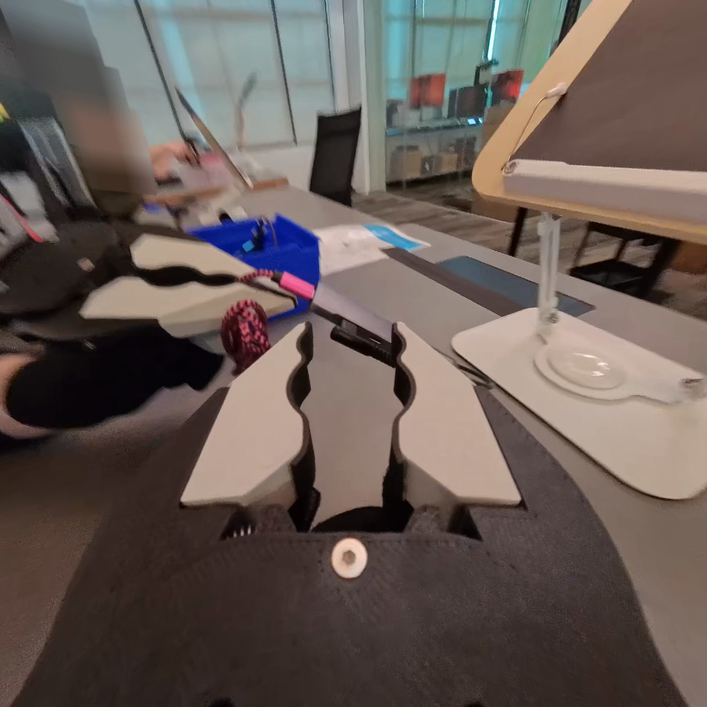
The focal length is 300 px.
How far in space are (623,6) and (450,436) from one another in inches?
15.91

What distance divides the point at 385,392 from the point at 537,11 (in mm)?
6748

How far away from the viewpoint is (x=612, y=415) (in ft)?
0.83

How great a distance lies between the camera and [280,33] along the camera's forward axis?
3.89 m

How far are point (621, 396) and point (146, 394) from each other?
0.40 m

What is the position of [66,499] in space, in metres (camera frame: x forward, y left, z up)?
(0.229, 0.222, -0.113)

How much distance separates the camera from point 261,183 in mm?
1664

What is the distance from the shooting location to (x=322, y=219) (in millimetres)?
951

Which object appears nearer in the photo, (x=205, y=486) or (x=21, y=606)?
(x=205, y=486)

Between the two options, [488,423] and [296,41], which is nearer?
[488,423]

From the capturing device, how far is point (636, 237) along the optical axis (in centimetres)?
146.5

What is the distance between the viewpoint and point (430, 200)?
4.17 metres

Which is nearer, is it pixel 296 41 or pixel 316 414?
pixel 316 414

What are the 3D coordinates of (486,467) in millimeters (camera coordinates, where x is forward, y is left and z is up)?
(69, -31, -26)

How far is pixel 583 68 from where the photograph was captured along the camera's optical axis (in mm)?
252

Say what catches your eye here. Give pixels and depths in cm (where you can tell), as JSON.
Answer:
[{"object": "pink-and-black braided cable", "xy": [245, 333]}, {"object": "grey table", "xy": [401, 291], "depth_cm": 47.9}, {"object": "dark hub", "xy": [361, 329], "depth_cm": 14.9}, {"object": "blue bin", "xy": [291, 252], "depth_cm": 37.5}]

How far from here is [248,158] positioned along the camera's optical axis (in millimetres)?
2465

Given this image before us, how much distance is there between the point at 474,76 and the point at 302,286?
21.499 feet
